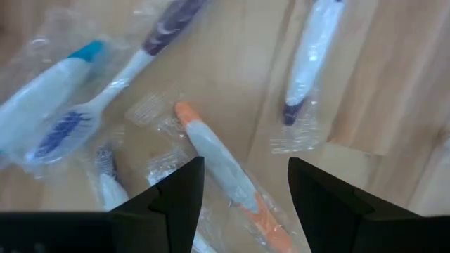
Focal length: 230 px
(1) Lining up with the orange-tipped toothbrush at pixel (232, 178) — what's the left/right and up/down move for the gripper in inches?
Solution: 0.3 inches left, then 0.5 inches down.
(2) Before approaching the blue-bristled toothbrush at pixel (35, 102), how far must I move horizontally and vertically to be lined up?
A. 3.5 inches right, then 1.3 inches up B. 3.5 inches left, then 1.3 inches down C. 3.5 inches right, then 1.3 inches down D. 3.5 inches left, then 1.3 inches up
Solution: D
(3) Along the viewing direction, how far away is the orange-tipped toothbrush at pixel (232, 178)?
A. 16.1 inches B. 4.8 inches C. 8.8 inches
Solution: B
